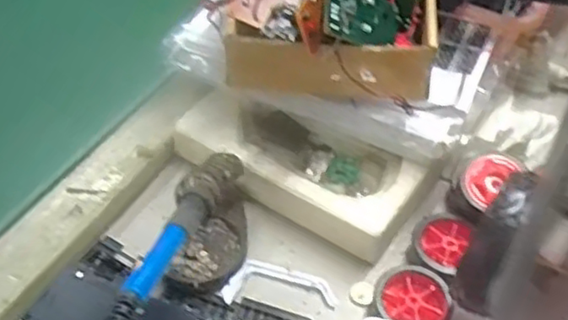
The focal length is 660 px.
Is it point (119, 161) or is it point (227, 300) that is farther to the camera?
point (119, 161)

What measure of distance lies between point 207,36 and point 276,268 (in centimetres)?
20.9

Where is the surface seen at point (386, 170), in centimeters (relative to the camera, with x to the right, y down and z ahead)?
(8.5, 0.8, 54.1)

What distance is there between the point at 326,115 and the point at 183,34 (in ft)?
0.459

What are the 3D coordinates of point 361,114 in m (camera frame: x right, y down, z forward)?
(0.063, -0.037, 0.531)

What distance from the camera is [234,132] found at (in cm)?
55.6

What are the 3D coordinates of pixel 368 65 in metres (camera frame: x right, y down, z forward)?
(0.063, -0.071, 0.493)

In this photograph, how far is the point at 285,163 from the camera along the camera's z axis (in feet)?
1.813

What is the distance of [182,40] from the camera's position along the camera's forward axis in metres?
0.570

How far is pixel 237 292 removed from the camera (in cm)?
49.8

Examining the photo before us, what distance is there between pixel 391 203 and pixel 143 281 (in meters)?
0.226

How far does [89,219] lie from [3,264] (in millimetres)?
68

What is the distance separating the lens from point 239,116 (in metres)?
0.558

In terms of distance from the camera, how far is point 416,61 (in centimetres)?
48.9

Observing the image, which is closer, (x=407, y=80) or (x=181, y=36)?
(x=407, y=80)

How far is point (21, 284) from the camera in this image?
492mm

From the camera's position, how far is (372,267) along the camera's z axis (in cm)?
51.4

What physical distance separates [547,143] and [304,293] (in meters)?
0.279

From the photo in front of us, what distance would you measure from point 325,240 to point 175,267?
0.118 meters

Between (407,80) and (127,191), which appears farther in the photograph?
(127,191)

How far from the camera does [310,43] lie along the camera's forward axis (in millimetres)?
474
